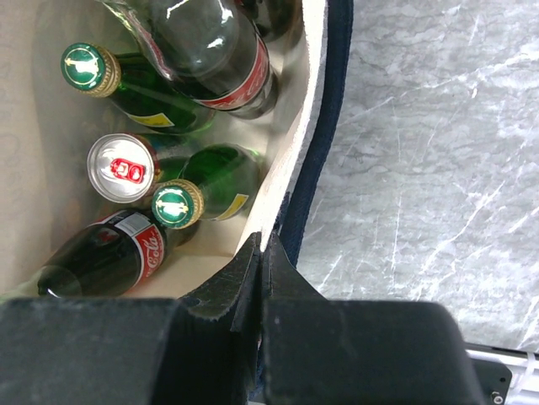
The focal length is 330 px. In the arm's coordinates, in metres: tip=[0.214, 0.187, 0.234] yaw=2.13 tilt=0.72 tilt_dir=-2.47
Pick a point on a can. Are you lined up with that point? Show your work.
Can: pixel (120, 168)
Where the gripper would land if it went straight down: (291, 184)
Offset right in the picture ≈ -0.119 m
Offset up in the picture ≈ 0.026 m
Picture right, in the arm's axes = (cos(yaw), sin(yaw)) = (cos(2.13), sin(2.13)) = (-0.531, 0.848)
Picture up, in the arm's axes = (-sin(yaw), cos(yaw)) = (-0.848, -0.531)
Move = offset right · picture right + offset up · picture up = -0.119 · (-0.531, 0.848) + 0.026 · (-0.848, -0.531) = (0.041, -0.115) m
Goal = tip + move = (0.214, 0.187) + (0.041, -0.115) = (0.255, 0.072) m
Length of the move = √(0.041² + (-0.115)²) = 0.122 m
Lined up (within 0.02 m)? 0.122 ≥ 0.02, so no
